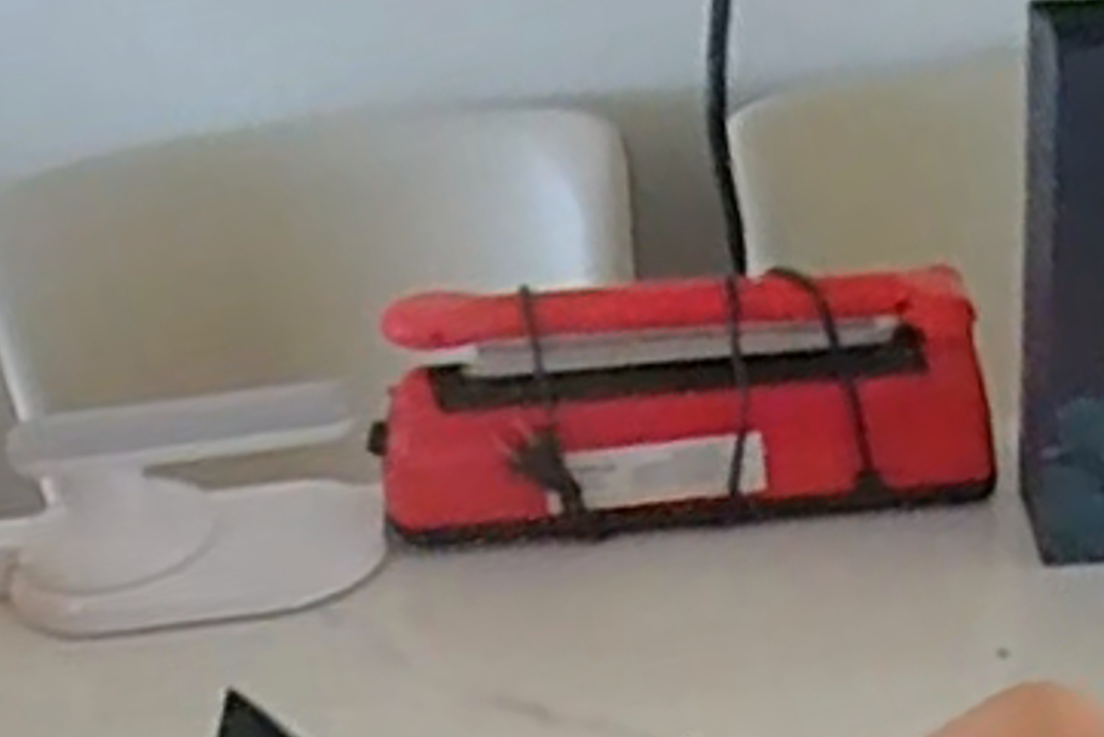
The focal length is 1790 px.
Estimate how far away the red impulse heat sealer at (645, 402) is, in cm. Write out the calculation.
Edges: (374, 430), (987, 386)
True size: about 30.9 cm
Size in the image = sqrt((987 - 374)^2 + (430 - 386)^2) = 615 px
Distance from the camera = focal length * true size / size in the image = 1790 * 30.9 / 615 = 89.9 cm
